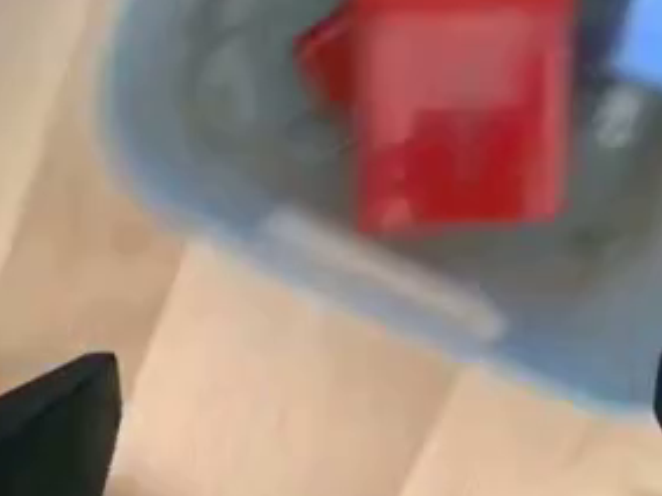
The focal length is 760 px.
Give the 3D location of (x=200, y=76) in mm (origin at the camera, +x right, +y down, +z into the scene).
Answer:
(-35, -47, 206)

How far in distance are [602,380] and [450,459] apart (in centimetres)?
10.0

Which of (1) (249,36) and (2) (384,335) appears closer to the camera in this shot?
(1) (249,36)

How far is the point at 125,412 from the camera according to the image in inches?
9.25

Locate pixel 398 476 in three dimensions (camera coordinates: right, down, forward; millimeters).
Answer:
(22, 74, 245)

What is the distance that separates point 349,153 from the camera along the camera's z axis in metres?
0.216

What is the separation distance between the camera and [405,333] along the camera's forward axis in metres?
0.232

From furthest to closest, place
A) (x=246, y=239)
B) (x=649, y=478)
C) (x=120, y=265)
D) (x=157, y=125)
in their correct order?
(x=649, y=478) > (x=120, y=265) > (x=157, y=125) > (x=246, y=239)

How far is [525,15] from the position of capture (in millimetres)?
163

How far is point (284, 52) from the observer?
0.208 meters

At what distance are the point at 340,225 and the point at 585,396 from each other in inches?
3.61

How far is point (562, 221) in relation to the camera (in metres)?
0.223

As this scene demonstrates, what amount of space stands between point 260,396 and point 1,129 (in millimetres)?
109

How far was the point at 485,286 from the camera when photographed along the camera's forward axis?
0.743 ft

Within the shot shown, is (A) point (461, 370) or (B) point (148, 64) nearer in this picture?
(B) point (148, 64)

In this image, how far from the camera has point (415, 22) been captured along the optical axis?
6.38 inches

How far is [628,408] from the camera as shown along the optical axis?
14.9cm

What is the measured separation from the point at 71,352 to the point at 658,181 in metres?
0.180

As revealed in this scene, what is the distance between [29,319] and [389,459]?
0.120m

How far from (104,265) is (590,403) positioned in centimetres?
14.1

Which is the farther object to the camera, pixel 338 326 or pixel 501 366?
pixel 338 326

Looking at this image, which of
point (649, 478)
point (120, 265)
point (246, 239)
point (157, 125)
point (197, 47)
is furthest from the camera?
point (649, 478)

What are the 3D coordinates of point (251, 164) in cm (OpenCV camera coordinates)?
(-2.2, -2.3, 21.4)
